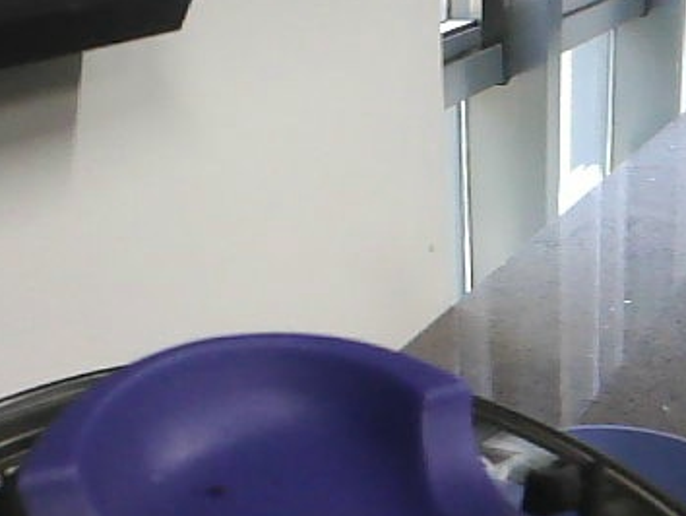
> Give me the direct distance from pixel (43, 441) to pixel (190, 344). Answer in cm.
2.3cm
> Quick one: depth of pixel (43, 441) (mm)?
105mm
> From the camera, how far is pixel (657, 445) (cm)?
53.7cm
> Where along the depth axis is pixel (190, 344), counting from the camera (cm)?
12.0cm
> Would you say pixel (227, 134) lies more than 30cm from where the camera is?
yep
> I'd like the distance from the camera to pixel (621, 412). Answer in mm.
668mm
